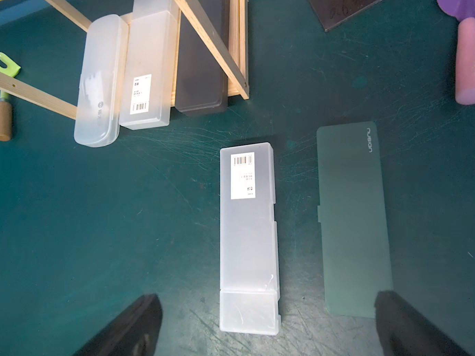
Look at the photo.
> What is the projected distance from the fingertips to the frosted labelled case at (248,226) along the approach direction?
[A] 94 mm
[B] 173 mm
[C] 317 mm
[D] 580 mm
B
> What move in the plane perpendicular to the gripper's axis makes the tool tip face the black case at (202,83) head-on?
[A] 86 mm to the left; 56 mm up
[B] 86 mm to the right; 56 mm down
[C] 86 mm to the right; 56 mm up
[D] 86 mm to the left; 56 mm down
A
> Say whether I should move up or down, in my camera's view, to point at the purple toy shovel at (466,1).
[A] down
[B] up
B
> Estimate the camera's range to the purple toy shovel at (466,1).
[A] 283 mm
[B] 436 mm
A
